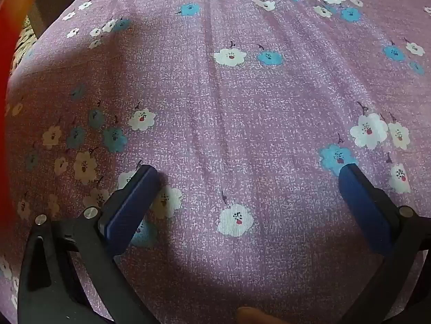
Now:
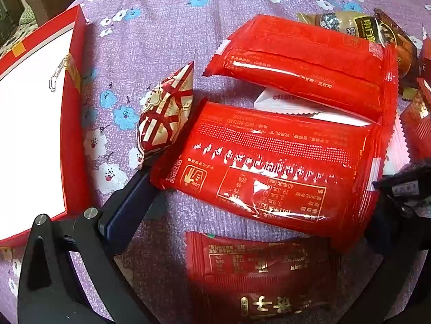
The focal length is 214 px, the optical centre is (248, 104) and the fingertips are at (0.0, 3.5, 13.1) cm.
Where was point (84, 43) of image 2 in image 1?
[73, 56]
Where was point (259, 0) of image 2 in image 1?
[253, 8]
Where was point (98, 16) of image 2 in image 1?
[88, 26]
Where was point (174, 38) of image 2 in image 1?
[163, 51]
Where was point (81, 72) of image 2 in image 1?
[69, 88]
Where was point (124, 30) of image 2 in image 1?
[113, 42]
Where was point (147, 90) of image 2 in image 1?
[136, 110]
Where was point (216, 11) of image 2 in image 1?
[207, 21]
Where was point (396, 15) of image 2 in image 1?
[396, 20]
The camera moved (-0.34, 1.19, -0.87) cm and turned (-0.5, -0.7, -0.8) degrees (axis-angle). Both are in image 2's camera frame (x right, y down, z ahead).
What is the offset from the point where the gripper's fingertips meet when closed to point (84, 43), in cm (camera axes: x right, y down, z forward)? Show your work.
Same point in image 1: (73, 56)
Lens distortion: too large to triangulate
Depth by eye ~ 18.5 cm
Right of the camera ~ -18.9 cm
Down from the camera ~ -7.0 cm
Offset = (right, down, depth) - fingertips = (-18.9, -7.0, 18.5) - (0.0, 3.5, 13.1) = (-18.9, -10.5, 5.4) cm
Between the fingers? no
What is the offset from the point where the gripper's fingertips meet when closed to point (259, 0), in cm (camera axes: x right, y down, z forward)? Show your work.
Same point in image 1: (253, 8)
Lens distortion: too large to triangulate
Depth by eye ~ 21.5 cm
Right of the camera ~ 1.2 cm
Down from the camera ~ -11.4 cm
Offset = (right, down, depth) - fingertips = (1.2, -11.4, 21.5) - (0.0, 3.5, 13.1) = (1.2, -14.9, 8.4) cm
Between the fingers? no
